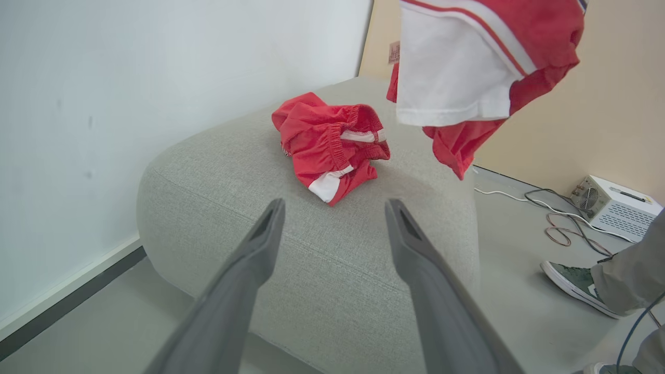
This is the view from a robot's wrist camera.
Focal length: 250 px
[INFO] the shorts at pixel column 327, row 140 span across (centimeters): 14.7
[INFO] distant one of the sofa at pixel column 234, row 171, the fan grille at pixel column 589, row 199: fan grille
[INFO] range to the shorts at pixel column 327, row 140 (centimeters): 33.7
